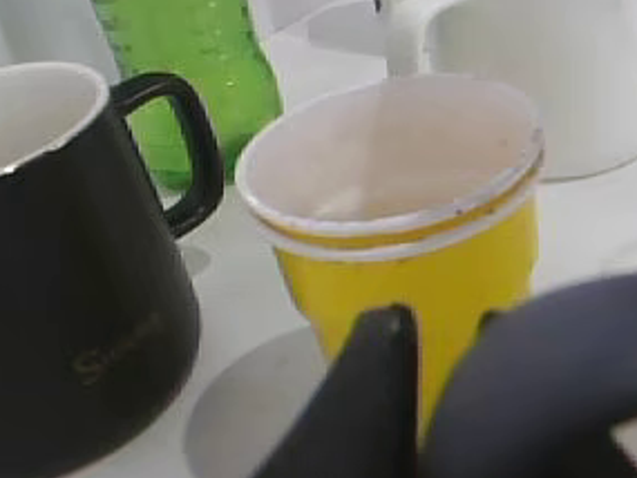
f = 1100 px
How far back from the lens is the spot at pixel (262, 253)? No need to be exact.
about 39 cm

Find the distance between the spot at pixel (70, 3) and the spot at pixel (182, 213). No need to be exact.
about 17 cm

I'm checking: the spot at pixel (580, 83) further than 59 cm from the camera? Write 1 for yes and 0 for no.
0

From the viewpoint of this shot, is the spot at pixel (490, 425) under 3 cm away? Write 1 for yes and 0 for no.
0

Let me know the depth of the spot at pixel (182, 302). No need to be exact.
about 33 cm

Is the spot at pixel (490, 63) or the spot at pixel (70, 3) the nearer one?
the spot at pixel (490, 63)

